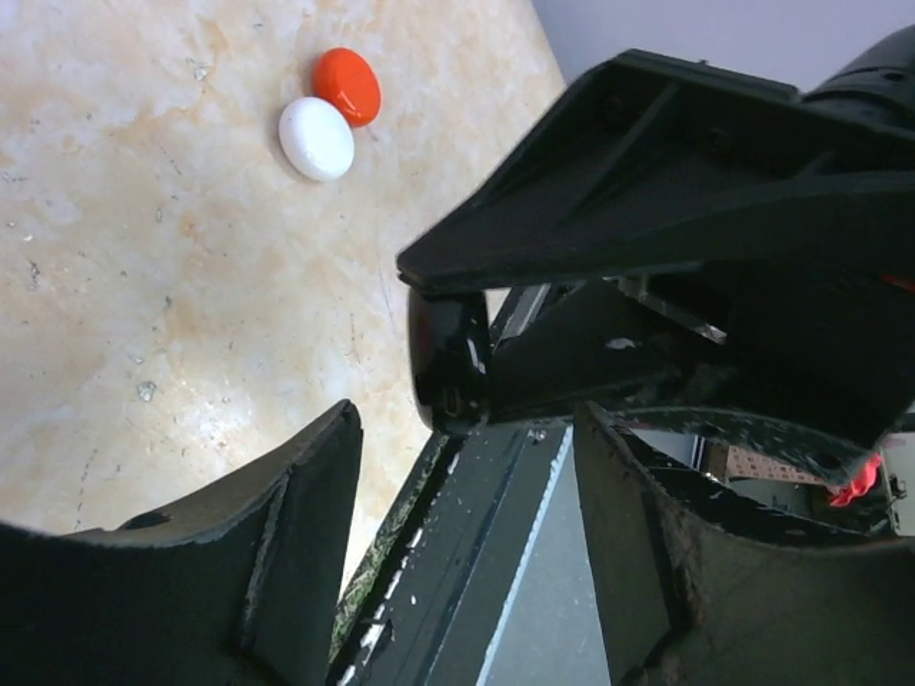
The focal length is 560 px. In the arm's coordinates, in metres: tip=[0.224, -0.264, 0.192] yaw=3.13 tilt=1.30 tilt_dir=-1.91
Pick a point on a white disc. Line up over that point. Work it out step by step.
White disc: at (316, 135)
Where the gripper would land: (468, 415)
Gap right in the image ≈ 0.040 m (measured in the arm's xy plane; from this camera angle, the point appears left of the landing spot)
Gap up in the image ≈ 0.185 m
Image right, in the arm's axes = (cos(yaw), sin(yaw)) = (cos(3.13), sin(3.13)) = (-1.000, 0.012)
Image up, in the arm's axes = (-sin(yaw), cos(yaw)) = (-0.012, -1.000)
Move = gap right × image right + gap up × image up = 0.040 × (-1.000, 0.012) + 0.185 × (-0.012, -1.000) = (-0.042, -0.185) m
Target = tip + move = (0.224, -0.264) + (-0.042, -0.185) = (0.182, -0.449) m
Distance to move = √((-0.042)² + (-0.185)²) = 0.190 m
Already lined up (within 0.02 m)? 0.190 ≥ 0.02, so no
